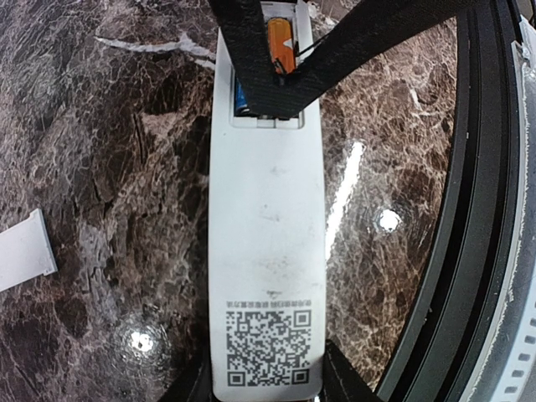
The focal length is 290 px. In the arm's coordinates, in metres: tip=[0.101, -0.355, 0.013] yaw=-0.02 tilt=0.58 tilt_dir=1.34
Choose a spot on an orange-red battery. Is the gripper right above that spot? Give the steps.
Orange-red battery: pixel (280, 28)
Spot straight below the gripper: (267, 354)
Offset right in the picture: about 0.004 m
Offset up in the picture: about 0.117 m
Picture right, in the arm's axes = (cos(yaw), sin(yaw)) = (cos(-0.02), sin(-0.02)) = (1.000, -0.020)
Picture up, in the arm's axes = (-sin(yaw), cos(yaw)) = (0.020, 1.000)
Move = offset right * picture right + offset up * picture up = 0.004 * (1.000, -0.020) + 0.117 * (0.020, 1.000) = (0.006, 0.117) m
Target = tip + move = (0.101, -0.355) + (0.006, 0.117) = (0.107, -0.238) m
Length of the move = sqrt(0.006^2 + 0.117^2) = 0.117 m
Lined up (within 0.02 m)? 0.117 >= 0.02, so no
